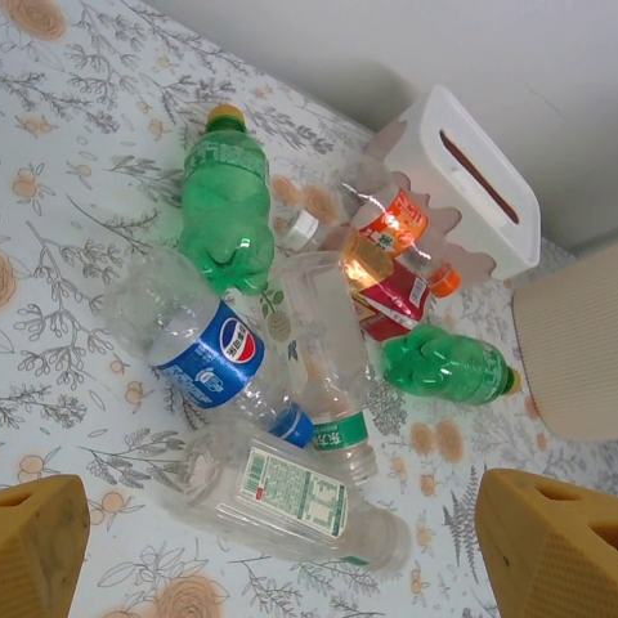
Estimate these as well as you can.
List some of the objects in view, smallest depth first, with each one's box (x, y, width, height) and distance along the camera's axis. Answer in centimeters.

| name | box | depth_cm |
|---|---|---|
| clear plastic bottle | [104, 247, 209, 200] | 26.9 |
| clear plastic bottle | [166, 421, 246, 153] | 27.0 |
| green plastic bottle | [179, 104, 95, 191] | 30.8 |
| clear plastic bottle | [272, 251, 105, 233] | 34.2 |
| clear plastic bottle | [274, 209, 75, 43] | 38.6 |
| green plastic bottle | [382, 324, 138, 80] | 41.5 |
| clear plastic bottle | [337, 154, 124, 143] | 44.0 |
| white tissue box | [385, 86, 156, 193] | 46.7 |

